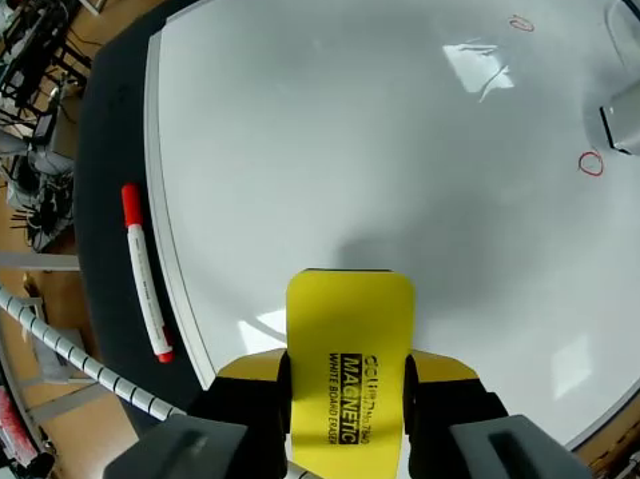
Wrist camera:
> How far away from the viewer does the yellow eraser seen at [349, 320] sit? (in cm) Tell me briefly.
The yellow eraser seen at [349, 320] is at a depth of 9.6 centimetres.
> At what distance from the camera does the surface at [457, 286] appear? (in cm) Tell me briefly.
From the viewpoint of this photo, the surface at [457, 286] is 16.4 centimetres away.
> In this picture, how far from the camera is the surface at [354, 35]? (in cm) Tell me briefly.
The surface at [354, 35] sits 18.7 centimetres from the camera.
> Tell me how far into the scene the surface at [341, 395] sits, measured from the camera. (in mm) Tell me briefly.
The range from the camera to the surface at [341, 395] is 95 millimetres.
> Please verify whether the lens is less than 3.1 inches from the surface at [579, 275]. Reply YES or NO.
NO
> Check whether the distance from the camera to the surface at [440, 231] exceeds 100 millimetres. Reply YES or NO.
YES
